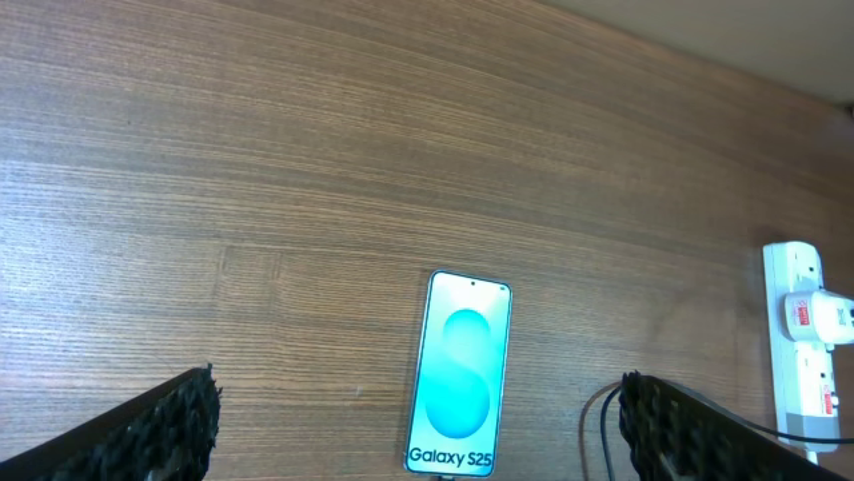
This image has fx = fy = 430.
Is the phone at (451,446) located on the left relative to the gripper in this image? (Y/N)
N
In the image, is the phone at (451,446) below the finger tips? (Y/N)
Y
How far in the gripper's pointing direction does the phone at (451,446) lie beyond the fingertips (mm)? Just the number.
145
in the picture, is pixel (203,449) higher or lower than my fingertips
lower
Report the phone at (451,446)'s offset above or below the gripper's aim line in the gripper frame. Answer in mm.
down 200
